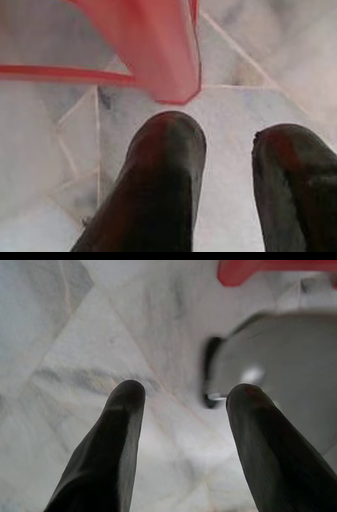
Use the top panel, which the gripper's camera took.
How much deeper does pixel <333, 41> sit in the image than the stool at <171, 11>? Answer: Depth-wise, pixel <333, 41> exceeds the stool at <171, 11> by 351 mm.
At what distance from the camera does pixel <35, 39> appear? Answer: The distance from the camera to pixel <35, 39> is 644 mm.
Depth to pixel <283, 42>, please. Answer: In camera coordinates, pixel <283, 42> has a depth of 642 mm.
